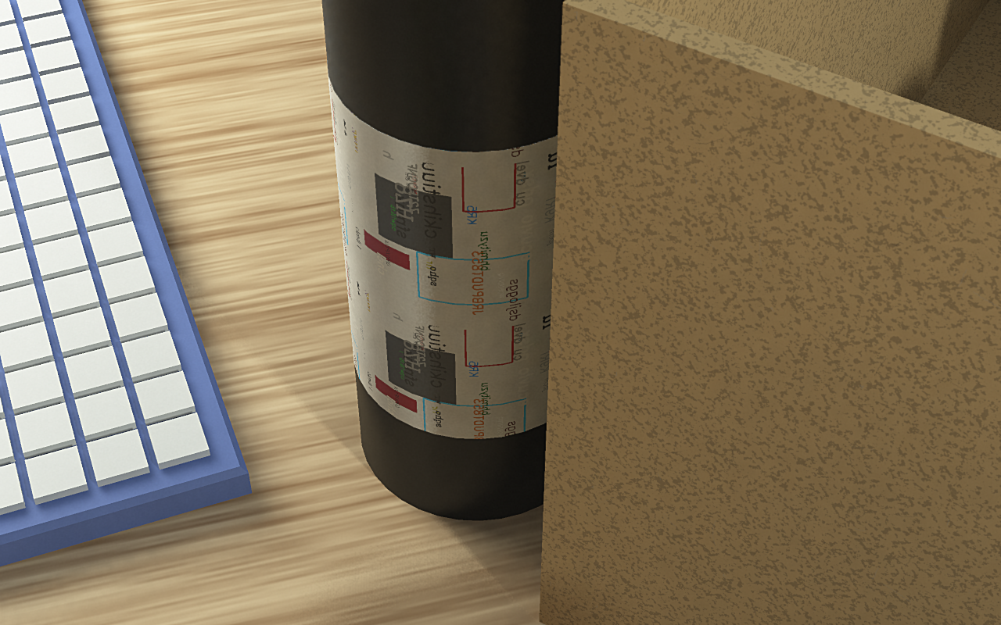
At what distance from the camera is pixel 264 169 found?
620mm

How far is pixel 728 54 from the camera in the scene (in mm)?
310

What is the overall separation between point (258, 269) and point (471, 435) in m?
0.142

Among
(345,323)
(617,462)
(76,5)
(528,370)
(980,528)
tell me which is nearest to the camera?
(980,528)

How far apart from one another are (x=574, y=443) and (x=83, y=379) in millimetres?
188

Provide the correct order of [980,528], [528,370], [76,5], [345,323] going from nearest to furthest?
[980,528] → [528,370] → [345,323] → [76,5]

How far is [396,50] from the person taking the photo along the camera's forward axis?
1.248ft

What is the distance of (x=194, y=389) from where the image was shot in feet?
1.719

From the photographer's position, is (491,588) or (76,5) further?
(76,5)

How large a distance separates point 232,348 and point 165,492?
74 millimetres

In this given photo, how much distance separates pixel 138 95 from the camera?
65.1 centimetres

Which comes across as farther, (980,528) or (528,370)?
(528,370)

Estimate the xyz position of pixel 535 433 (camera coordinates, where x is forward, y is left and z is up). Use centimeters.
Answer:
(48.2, -1.0, -3.6)

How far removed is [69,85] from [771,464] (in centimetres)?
36.2

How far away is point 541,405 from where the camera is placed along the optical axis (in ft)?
1.555

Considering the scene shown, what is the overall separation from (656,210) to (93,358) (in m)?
0.251

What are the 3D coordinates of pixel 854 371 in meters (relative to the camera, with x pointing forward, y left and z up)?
(0.343, -0.075, -0.012)

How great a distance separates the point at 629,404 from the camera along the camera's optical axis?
391mm

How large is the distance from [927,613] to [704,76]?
5.80 inches

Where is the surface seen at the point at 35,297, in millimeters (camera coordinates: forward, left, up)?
(548, 157, 5)

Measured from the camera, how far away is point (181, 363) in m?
0.532

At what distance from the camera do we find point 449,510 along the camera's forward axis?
0.503 meters

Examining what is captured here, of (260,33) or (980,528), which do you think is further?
(260,33)
